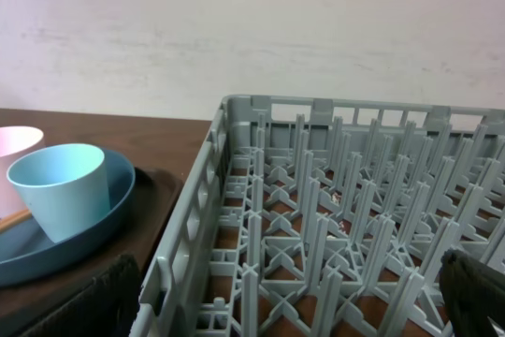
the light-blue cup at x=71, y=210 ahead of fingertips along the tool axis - 16.1 cm
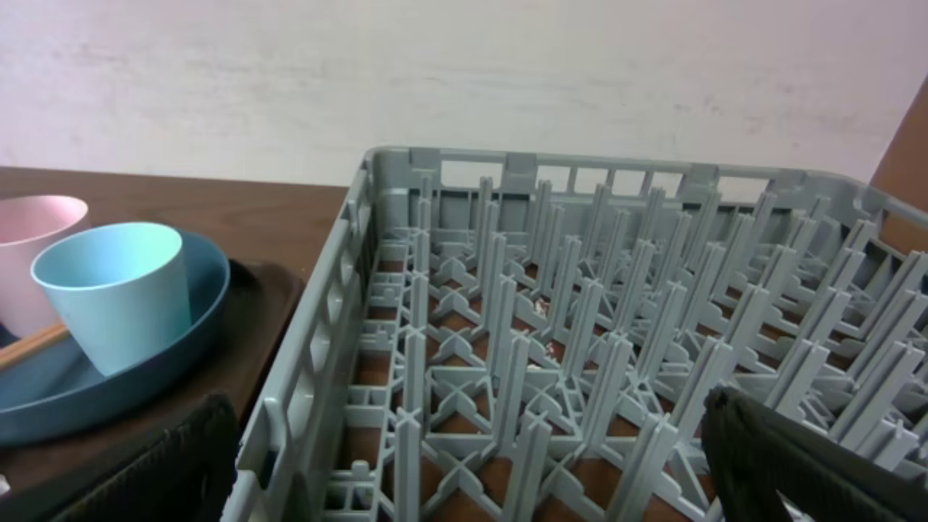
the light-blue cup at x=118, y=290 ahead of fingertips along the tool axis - 15.6 cm
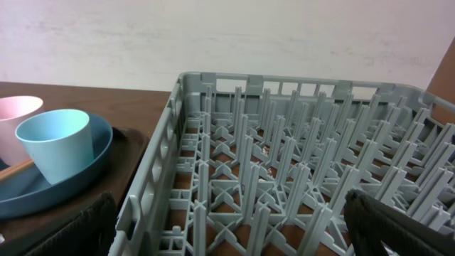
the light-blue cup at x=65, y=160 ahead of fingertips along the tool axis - 16.2 cm
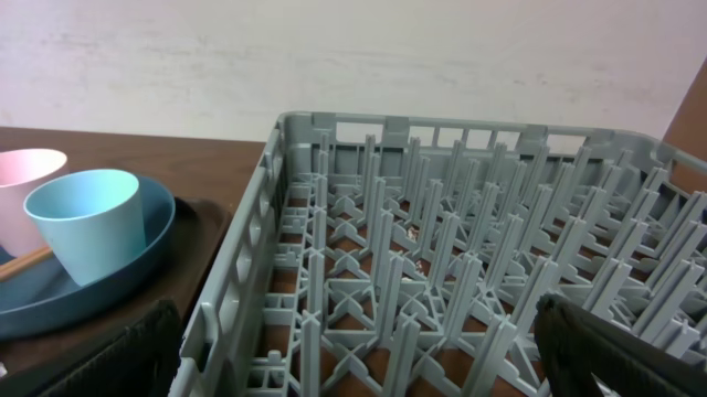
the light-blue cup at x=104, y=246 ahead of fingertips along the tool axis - 16.3 cm
